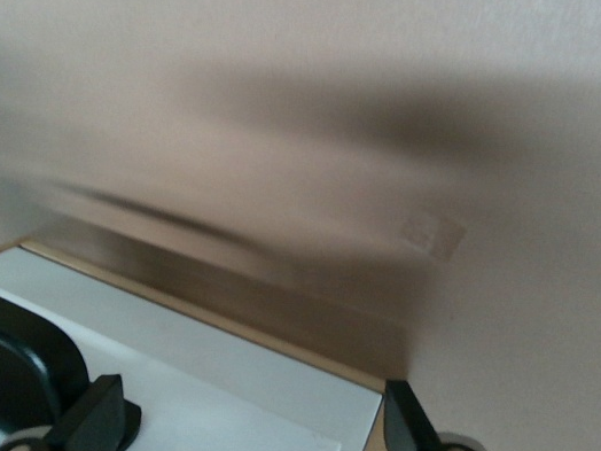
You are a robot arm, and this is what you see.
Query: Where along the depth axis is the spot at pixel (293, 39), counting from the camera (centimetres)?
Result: 22.7
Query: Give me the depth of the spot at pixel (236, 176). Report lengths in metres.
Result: 0.268
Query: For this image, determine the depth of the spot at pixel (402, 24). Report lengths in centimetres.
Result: 20.5
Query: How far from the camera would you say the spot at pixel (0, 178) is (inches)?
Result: 14.1
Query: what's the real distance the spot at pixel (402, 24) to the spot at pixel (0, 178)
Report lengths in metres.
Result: 0.338
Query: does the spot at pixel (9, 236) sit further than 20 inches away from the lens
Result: Nope
